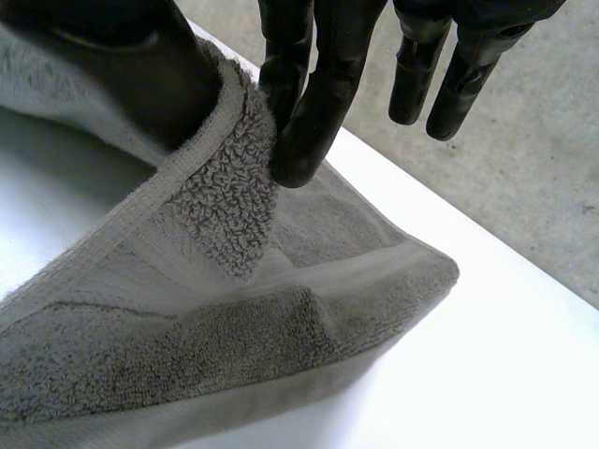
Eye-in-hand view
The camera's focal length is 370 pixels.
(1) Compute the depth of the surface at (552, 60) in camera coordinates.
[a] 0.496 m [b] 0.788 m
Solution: a
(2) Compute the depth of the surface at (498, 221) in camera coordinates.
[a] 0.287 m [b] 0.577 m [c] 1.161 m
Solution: b
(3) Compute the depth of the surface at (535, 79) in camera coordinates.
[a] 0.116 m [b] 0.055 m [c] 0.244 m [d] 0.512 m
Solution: d
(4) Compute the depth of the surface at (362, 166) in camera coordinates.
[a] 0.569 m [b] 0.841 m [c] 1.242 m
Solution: a
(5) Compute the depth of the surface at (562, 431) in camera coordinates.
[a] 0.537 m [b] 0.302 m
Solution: b
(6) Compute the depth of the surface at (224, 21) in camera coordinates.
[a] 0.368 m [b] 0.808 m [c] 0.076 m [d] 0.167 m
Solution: b
